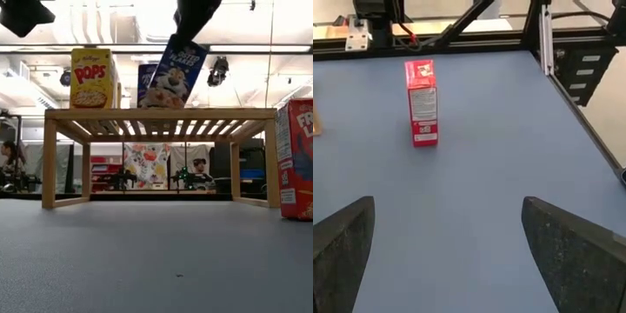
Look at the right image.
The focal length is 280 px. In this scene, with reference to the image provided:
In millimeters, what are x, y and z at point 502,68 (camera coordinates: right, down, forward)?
(70, -196, 653)

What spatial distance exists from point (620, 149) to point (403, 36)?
4.895 feet

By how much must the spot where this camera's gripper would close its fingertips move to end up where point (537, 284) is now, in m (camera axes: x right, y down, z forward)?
(0.086, 0.130, 0.234)

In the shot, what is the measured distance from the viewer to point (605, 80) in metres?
2.218

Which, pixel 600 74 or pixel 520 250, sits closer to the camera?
pixel 520 250

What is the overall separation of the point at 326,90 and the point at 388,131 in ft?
0.586

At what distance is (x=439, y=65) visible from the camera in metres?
0.635

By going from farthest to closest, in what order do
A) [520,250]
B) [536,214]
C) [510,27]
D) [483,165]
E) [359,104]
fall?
[510,27]
[359,104]
[483,165]
[520,250]
[536,214]

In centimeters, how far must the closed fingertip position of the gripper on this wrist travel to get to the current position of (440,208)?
29.0

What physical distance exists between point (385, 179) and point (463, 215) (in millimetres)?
128

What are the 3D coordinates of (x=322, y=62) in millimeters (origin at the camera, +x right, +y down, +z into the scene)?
(-334, -216, 596)

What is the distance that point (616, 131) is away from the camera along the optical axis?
6.042 ft

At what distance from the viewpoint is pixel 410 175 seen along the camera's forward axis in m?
0.423

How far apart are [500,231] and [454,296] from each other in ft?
0.342

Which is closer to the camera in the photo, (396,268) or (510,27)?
(396,268)

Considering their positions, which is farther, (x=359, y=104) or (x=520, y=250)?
(x=359, y=104)

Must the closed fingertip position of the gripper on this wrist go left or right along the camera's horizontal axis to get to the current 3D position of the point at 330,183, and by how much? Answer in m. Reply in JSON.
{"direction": "left", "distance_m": 0.198}

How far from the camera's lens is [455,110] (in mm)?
537

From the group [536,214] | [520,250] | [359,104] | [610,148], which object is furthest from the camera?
[610,148]

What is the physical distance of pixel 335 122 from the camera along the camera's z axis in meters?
0.475

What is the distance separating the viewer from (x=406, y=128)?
0.490 metres

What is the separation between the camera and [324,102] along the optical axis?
0.507 metres

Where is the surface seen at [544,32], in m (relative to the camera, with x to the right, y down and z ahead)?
(0.162, -0.274, 0.657)

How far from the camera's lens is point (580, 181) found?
462mm

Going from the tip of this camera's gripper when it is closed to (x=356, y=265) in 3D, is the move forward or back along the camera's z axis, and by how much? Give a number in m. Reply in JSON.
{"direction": "back", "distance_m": 0.029}

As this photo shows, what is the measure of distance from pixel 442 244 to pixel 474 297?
0.240 feet

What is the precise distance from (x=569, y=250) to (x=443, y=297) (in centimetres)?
27.6
